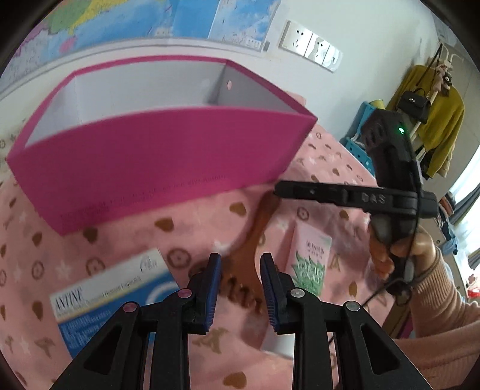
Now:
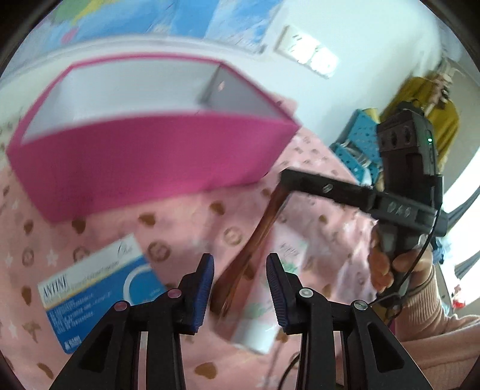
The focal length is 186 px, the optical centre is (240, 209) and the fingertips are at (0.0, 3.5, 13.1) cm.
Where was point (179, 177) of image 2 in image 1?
[196, 179]
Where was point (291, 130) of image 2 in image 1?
[307, 123]
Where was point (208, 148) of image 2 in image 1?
[226, 145]
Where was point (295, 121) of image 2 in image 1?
[311, 114]
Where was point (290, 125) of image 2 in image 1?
[306, 118]
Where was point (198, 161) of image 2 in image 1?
[216, 160]
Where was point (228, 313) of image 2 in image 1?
[256, 318]
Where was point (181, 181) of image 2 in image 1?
[198, 183]
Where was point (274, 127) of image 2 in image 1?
[290, 121]
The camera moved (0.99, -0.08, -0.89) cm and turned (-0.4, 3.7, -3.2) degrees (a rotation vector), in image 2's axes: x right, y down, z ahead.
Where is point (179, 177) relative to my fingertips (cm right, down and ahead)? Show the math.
In image 1: (196, 179)
Lens distortion: small
Corrected for the turn = (196, 179) rotated by (0.4, -3.7, 3.2) degrees = (185, 174)
Disparity in x = 185 - 179 = 6 px, too small to triangulate
Depth by eye ≈ 17.3 cm
Right of the camera ≈ -5.9 cm
Down from the camera ≈ -3.1 cm
Offset = (right, down, depth) - fingertips = (-5.9, -3.1, 17.3) - (0.0, 3.5, 13.1) = (-5.9, -6.6, 4.2) cm
Between the fingers? no
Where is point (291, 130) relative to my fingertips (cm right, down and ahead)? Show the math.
In image 1: (307, 123)
Lens distortion: too large to triangulate
Depth by eye ≈ 18.7 cm
Right of the camera ≈ 5.6 cm
Down from the camera ≈ -8.8 cm
Offset = (right, down, depth) - fingertips = (5.6, -8.8, 18.7) - (0.0, 3.5, 13.1) = (5.6, -12.3, 5.6) cm
Between the fingers? no
